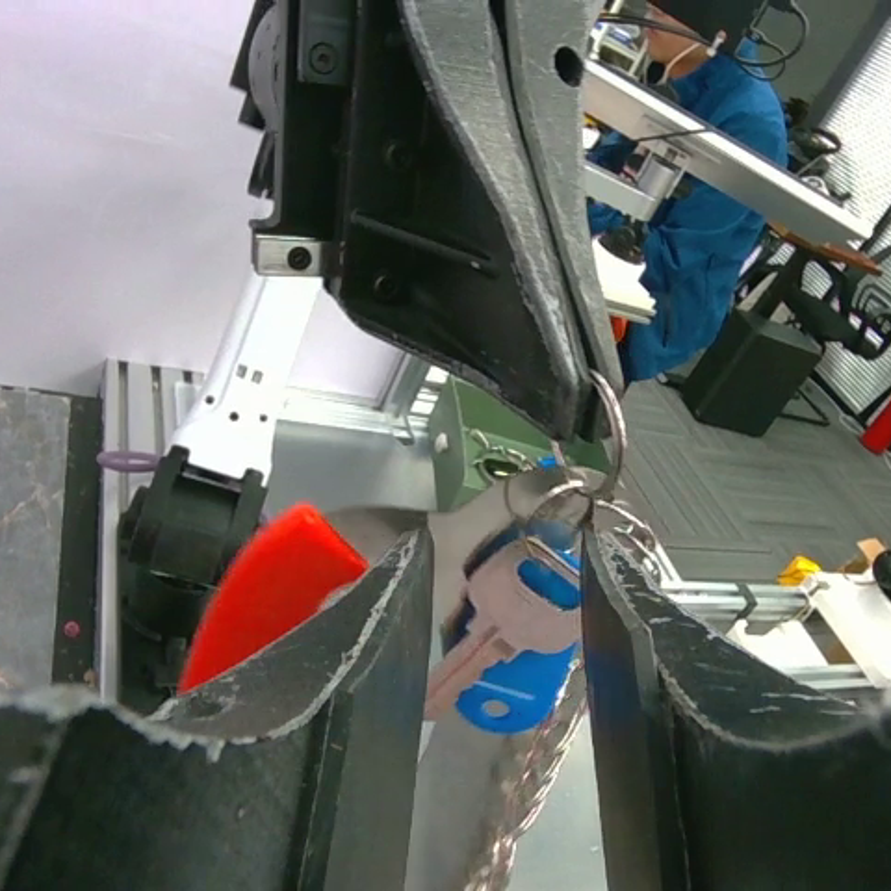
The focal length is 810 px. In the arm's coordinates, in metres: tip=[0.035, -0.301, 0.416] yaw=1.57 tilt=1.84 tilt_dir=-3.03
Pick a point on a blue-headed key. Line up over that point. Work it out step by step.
Blue-headed key: at (528, 693)
Where the gripper would land: (490, 577)
Error right in the image ≈ 0.017 m
Error up in the image ≈ -0.006 m
Image right, in the arm's axes = (cos(yaw), sin(yaw)) = (cos(1.57), sin(1.57)) = (0.001, 1.000)
Image up, in the arm's axes = (-sin(yaw), cos(yaw)) = (-1.000, 0.001)
Move = error right × image right + error up × image up = 0.017 × (0.001, 1.000) + (-0.006) × (-1.000, 0.001) = (0.006, 0.017) m
New position = tip + move = (0.035, -0.301) + (0.006, 0.017) = (0.041, -0.284) m
Length of the move = √(0.006² + 0.017²) = 0.018 m
Lined up before moving (within 0.02 m)? 0.018 < 0.02, so yes
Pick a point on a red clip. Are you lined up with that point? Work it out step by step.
Red clip: at (268, 587)
Where the gripper would land: (490, 577)
Error right in the image ≈ -0.038 m
Error up in the image ≈ -0.011 m
Image right, in the arm's axes = (cos(yaw), sin(yaw)) = (cos(1.57), sin(1.57)) = (0.001, 1.000)
Image up, in the arm's axes = (-sin(yaw), cos(yaw)) = (-1.000, 0.001)
Move = error right × image right + error up × image up = -0.038 × (0.001, 1.000) + (-0.011) × (-1.000, 0.001) = (0.011, -0.038) m
New position = tip + move = (0.035, -0.301) + (0.011, -0.038) = (0.046, -0.339) m
Length of the move = √(0.011² + (-0.038)²) = 0.040 m
Lined up (within 0.02 m)? 0.040 ≥ 0.02, so no
